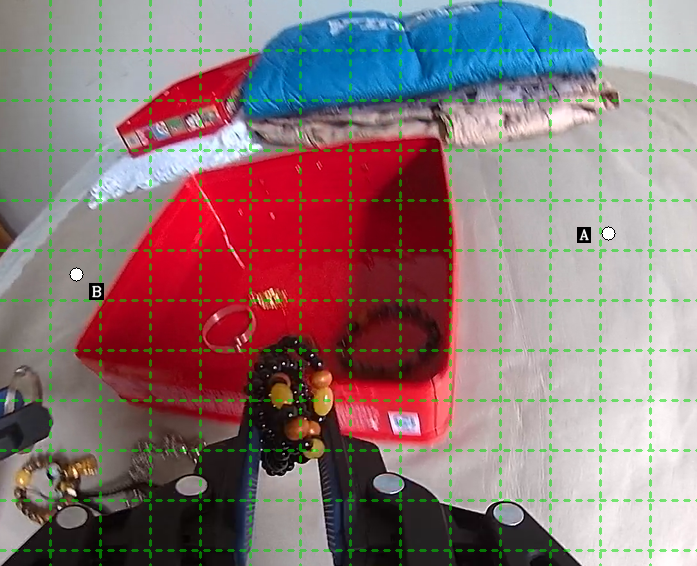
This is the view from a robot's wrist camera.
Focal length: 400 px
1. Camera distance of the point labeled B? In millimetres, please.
~430 mm
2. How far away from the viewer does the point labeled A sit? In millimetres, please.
~284 mm
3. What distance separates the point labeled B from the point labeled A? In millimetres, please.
~598 mm
